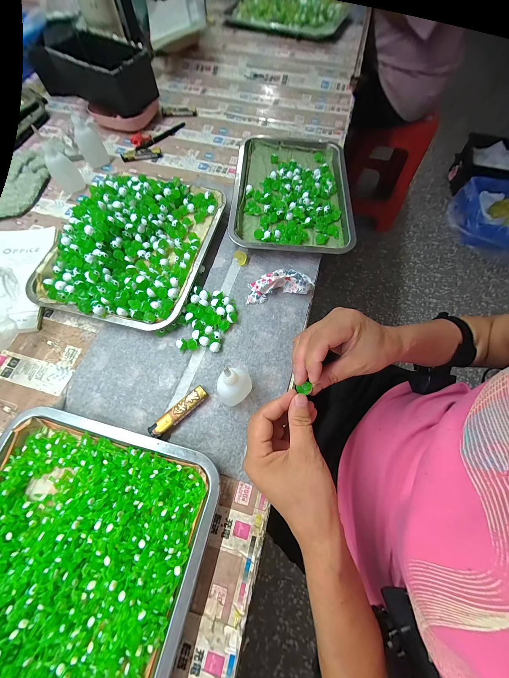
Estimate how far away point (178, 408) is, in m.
0.293
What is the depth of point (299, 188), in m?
0.440
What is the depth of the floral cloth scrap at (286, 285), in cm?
36.4
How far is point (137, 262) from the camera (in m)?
0.377
